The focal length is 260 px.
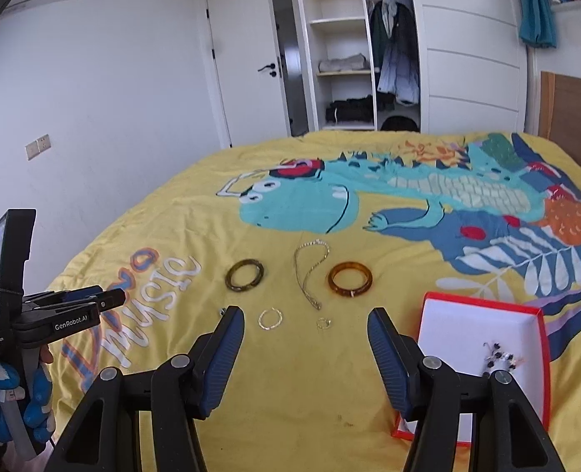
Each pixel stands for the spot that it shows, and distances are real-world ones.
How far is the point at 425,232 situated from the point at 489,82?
135.0cm

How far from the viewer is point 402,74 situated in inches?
46.81

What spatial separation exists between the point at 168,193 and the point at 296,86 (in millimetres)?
1436

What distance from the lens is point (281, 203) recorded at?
2.218 ft

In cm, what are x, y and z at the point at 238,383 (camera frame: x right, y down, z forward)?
(-7.2, 19.3, 29.5)

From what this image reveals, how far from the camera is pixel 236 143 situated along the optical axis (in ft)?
7.799

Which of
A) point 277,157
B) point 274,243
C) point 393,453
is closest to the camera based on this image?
point 393,453

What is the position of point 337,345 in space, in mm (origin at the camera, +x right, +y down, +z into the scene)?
(63, 150, 325)

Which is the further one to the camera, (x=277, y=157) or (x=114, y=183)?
(x=114, y=183)

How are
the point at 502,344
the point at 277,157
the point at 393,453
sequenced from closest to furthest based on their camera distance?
the point at 393,453 → the point at 502,344 → the point at 277,157

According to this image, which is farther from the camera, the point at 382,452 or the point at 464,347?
the point at 464,347

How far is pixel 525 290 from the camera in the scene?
295 millimetres

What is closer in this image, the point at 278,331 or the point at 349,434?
the point at 349,434

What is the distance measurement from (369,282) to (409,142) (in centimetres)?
85.3

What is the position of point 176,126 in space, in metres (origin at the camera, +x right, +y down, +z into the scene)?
(-0.977, -0.940, 1.903)

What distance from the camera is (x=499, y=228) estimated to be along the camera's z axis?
43.5cm

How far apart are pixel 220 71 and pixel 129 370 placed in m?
2.441

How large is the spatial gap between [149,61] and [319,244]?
2077 mm

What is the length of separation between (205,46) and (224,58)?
31.8 cm

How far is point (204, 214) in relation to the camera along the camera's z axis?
27.40 inches

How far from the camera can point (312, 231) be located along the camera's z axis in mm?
550

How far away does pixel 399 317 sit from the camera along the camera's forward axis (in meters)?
0.336

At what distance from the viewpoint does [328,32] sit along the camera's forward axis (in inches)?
56.98
